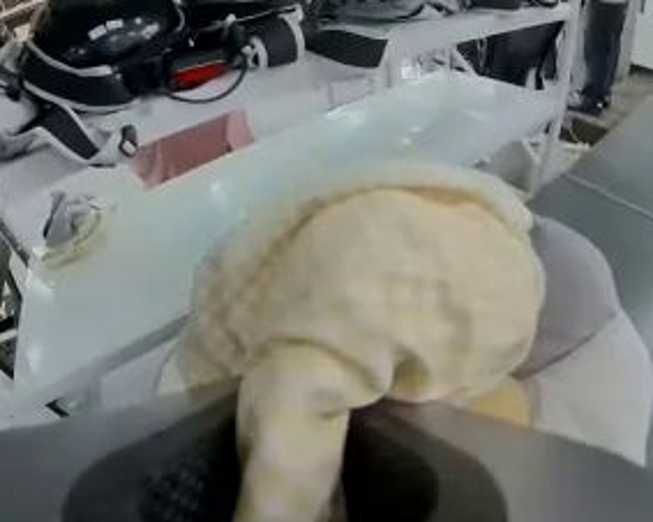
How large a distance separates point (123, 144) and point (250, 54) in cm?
24.4

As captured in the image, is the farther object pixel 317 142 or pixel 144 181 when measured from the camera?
pixel 144 181

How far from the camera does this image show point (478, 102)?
120.1 cm

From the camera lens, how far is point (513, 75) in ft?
5.092

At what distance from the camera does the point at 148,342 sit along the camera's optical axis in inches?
26.46

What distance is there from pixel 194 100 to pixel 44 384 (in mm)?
649

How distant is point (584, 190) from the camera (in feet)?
4.358

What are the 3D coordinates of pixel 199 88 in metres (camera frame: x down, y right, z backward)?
(-0.255, -0.189, -0.458)

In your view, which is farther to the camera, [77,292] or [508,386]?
[77,292]

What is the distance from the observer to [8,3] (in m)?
2.605

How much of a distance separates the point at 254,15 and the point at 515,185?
60.14 inches

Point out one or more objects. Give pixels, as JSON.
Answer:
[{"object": "cloth", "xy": [361, 280]}]

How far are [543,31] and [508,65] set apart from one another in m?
0.275

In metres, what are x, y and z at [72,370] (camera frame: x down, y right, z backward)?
(0.241, -0.511, -0.608)

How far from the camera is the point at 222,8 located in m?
0.520

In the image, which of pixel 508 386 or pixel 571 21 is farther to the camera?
pixel 571 21

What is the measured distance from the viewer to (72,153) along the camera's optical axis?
35.3cm

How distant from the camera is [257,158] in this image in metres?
1.111
